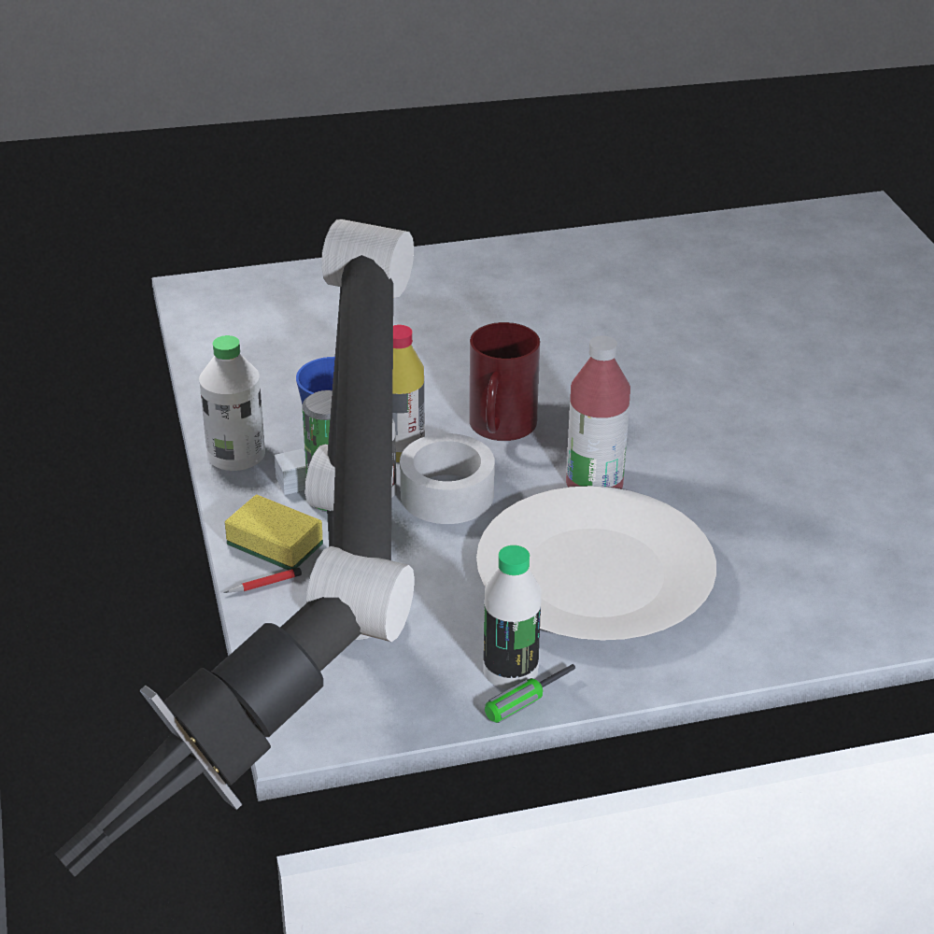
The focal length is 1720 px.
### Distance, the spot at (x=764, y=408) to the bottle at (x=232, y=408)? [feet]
2.1

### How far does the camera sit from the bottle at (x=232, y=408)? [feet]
6.4

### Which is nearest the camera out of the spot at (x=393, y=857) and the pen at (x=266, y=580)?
spot at (x=393, y=857)

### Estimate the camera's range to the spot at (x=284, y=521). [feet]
6.1

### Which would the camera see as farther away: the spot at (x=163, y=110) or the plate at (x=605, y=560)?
spot at (x=163, y=110)

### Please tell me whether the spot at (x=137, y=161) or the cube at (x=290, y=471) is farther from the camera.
spot at (x=137, y=161)

